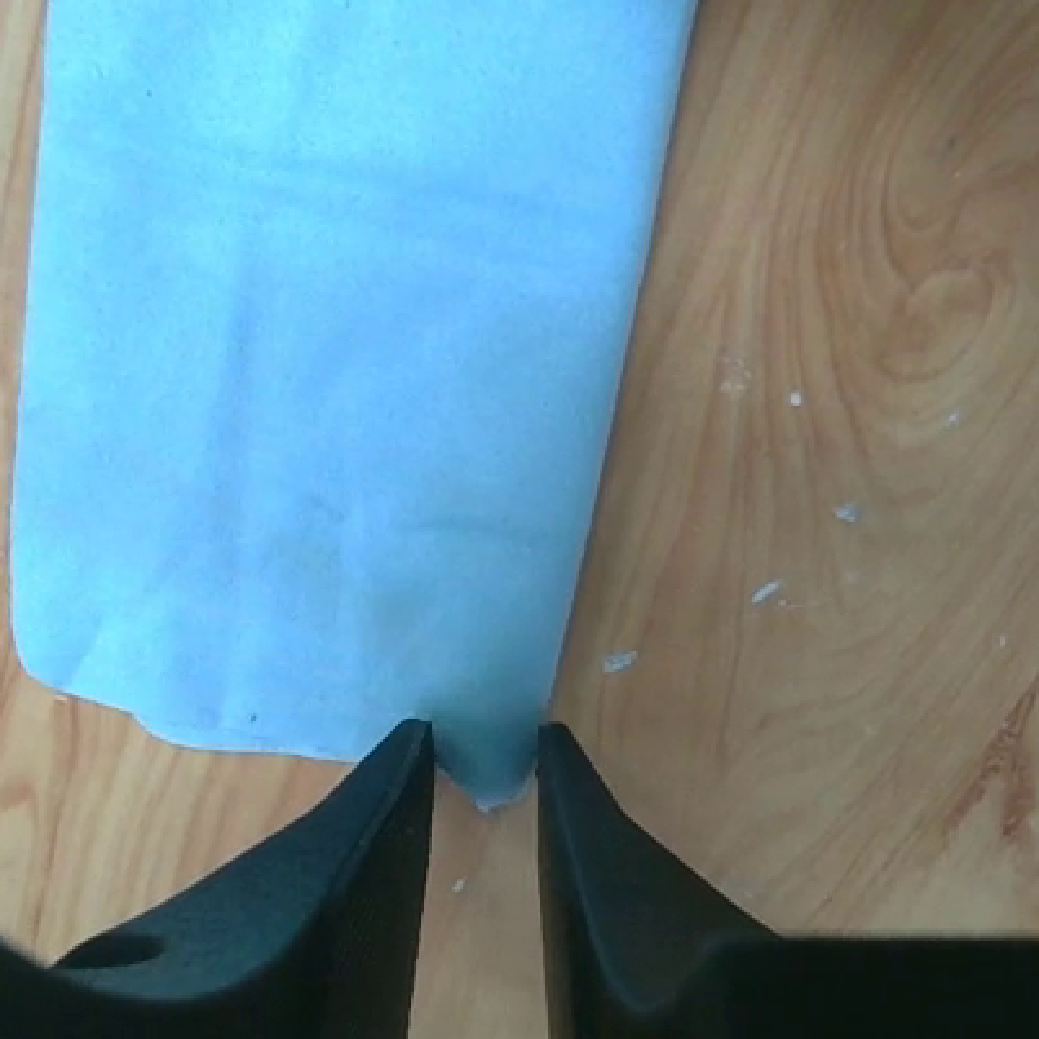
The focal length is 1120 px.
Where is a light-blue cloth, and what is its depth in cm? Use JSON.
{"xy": [347, 195], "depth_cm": 12.9}
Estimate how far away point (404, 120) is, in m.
0.126
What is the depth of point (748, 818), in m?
0.155
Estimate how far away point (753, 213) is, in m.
0.129
